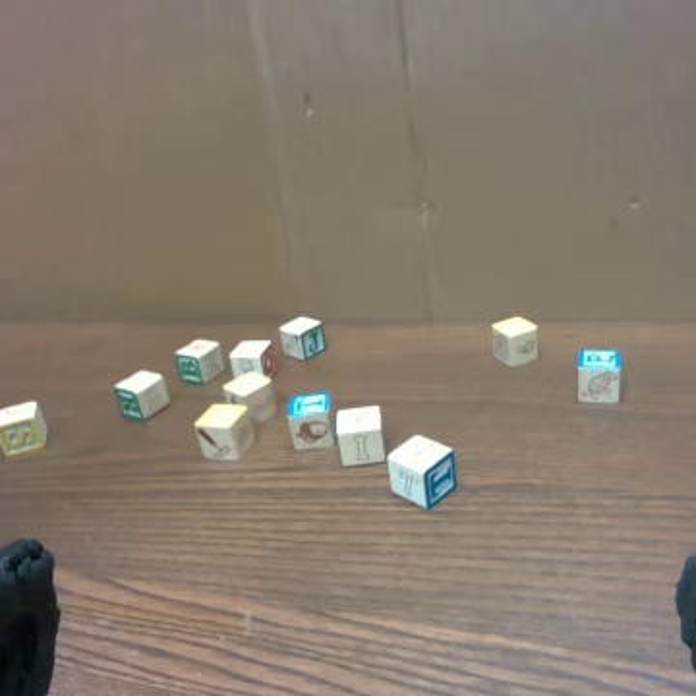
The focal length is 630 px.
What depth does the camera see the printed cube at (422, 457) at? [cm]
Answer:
Approx. 39.1 centimetres.
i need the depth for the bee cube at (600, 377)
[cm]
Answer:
Approx. 46.5 centimetres.
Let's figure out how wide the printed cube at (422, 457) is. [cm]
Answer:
Approx. 4.1 centimetres.
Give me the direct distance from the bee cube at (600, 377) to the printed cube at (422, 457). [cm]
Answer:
Approx. 16.2 centimetres.
